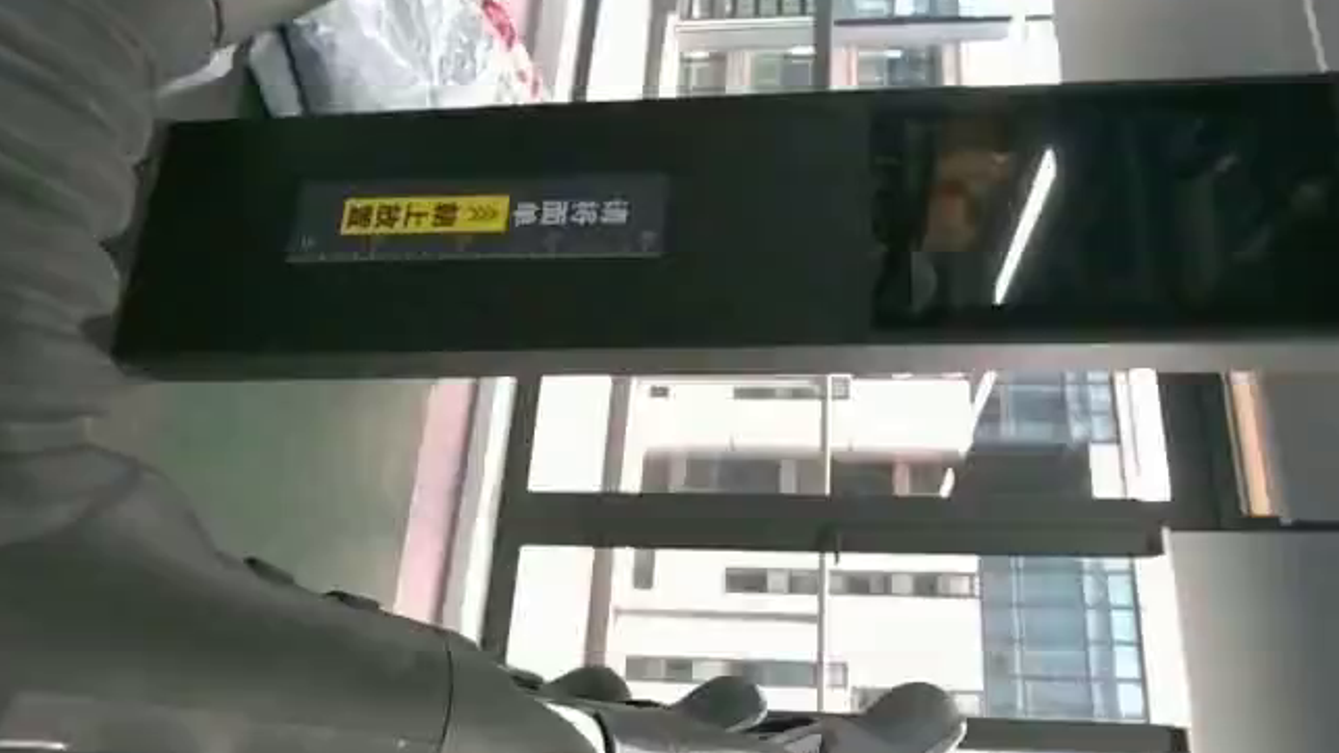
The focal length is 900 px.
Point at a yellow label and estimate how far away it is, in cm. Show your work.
Pixel: (441, 213)
Endpoints: (341, 218), (507, 213)
Span in pixels = √((507 − 341)² + (218 − 213)²) = 166 px
True span ≈ 9.2 cm
Distance = focal length × true span ÷ span in pixels = 900 × 9.2 ÷ 166 = 49.9 cm
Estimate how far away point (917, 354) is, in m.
0.427
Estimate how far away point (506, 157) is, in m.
0.474
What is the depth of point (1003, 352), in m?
0.421
